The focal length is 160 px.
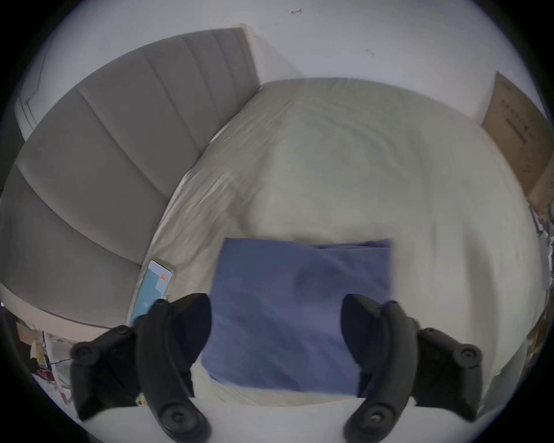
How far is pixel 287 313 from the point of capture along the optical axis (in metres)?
0.180

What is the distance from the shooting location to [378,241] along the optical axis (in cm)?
20.5

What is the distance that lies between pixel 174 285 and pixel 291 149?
0.342 meters

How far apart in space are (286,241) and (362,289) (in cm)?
11.8

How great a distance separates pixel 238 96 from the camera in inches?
19.19

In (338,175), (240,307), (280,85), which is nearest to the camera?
(240,307)

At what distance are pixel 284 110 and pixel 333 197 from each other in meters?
0.363

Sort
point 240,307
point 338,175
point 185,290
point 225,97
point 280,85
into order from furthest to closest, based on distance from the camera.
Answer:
point 280,85, point 225,97, point 338,175, point 185,290, point 240,307

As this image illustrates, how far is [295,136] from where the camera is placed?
0.348m

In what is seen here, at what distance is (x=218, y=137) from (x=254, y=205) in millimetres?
298

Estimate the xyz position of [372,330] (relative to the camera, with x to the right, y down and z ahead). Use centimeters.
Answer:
(4.6, 5.3, 5.9)

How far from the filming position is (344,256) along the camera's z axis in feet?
0.642

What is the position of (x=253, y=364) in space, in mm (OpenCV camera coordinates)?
(-30, 179, 155)

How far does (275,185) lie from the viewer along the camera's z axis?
283 millimetres

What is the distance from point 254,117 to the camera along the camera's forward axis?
17.38 inches

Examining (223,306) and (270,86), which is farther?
(270,86)

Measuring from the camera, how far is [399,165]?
264mm

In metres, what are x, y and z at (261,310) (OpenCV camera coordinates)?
(-0.020, 0.111, 0.188)

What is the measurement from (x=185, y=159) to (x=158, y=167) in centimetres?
8.5

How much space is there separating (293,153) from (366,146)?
164 mm

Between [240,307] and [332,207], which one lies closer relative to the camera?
[240,307]

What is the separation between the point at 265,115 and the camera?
43.7 cm

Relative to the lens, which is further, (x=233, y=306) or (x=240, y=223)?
(x=240, y=223)
